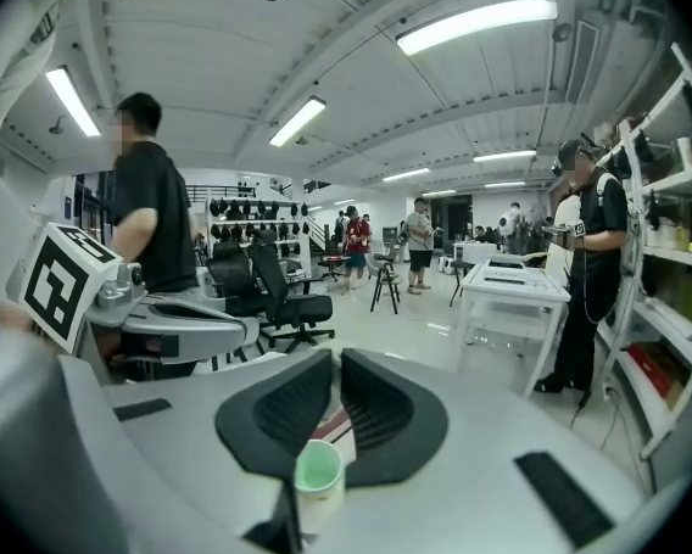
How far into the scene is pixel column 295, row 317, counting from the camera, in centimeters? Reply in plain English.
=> It's 136 centimetres away.
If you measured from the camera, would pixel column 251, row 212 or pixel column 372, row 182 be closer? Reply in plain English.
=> Pixel column 251, row 212 is nearer the lens.
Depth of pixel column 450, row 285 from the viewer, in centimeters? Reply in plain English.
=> Roughly 349 centimetres from the viewpoint.
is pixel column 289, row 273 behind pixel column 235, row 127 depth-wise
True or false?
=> True.
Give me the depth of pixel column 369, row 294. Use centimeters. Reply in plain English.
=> 325 centimetres or so.
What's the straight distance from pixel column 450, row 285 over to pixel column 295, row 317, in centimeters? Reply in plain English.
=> approx 328 centimetres
